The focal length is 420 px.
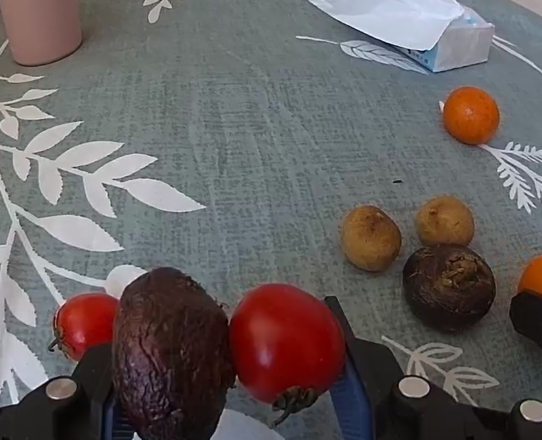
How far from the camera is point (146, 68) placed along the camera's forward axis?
10.73 inches

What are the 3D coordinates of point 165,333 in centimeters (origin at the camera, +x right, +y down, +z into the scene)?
(-2.0, 2.2, 7.8)

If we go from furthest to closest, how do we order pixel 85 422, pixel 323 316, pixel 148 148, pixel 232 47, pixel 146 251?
pixel 232 47, pixel 148 148, pixel 146 251, pixel 323 316, pixel 85 422

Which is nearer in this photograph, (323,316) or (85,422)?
(85,422)

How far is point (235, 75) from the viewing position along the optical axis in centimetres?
27.4

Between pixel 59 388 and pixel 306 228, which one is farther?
pixel 306 228

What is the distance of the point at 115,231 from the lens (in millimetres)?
182

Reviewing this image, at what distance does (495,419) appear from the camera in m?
0.074

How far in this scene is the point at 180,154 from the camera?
0.219 m

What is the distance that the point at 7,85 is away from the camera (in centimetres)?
25.1

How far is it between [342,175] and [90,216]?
13.1cm

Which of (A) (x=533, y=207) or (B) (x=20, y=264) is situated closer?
(B) (x=20, y=264)

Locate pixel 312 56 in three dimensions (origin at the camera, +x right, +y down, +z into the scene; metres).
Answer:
(0.033, -0.124, 0.303)

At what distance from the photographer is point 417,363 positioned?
15.3cm

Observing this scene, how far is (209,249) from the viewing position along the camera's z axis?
18.2cm

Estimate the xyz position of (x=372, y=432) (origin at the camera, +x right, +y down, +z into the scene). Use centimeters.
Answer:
(2.0, 4.1, 7.2)

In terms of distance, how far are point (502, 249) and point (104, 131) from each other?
23.0cm

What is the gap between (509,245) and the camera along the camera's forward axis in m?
0.199

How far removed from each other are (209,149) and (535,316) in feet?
0.588

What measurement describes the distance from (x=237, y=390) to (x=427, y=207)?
0.118m

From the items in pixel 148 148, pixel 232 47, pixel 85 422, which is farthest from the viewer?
pixel 232 47

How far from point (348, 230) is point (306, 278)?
2.7cm

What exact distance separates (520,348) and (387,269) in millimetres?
74
